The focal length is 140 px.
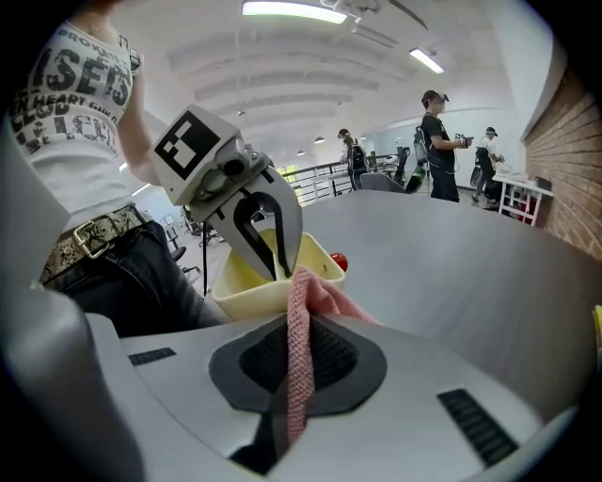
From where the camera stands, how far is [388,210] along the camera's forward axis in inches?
17.10

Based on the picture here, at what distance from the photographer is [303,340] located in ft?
0.253

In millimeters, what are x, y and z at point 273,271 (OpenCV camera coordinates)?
(-30, 33, 137)

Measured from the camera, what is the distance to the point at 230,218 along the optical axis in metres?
0.134

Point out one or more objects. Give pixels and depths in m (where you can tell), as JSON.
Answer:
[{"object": "small red ball", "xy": [338, 262]}, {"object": "pink knitted cloth", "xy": [302, 310], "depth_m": 0.085}]

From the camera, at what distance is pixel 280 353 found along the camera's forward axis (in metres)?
0.072

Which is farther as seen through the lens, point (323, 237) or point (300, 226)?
point (323, 237)

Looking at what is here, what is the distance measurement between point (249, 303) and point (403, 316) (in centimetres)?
16.6

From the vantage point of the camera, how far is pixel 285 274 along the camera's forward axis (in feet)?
0.450

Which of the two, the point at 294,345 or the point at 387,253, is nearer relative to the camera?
the point at 294,345

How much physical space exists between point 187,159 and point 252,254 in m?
0.109

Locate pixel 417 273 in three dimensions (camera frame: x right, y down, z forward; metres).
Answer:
(0.175, 0.054, 0.179)

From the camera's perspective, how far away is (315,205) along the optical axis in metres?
0.729

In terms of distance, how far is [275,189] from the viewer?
133mm

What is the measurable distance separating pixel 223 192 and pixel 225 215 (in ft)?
0.077

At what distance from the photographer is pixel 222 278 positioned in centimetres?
11.8

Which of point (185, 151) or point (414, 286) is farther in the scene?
point (414, 286)

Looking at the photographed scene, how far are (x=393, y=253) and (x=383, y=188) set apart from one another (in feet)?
3.496
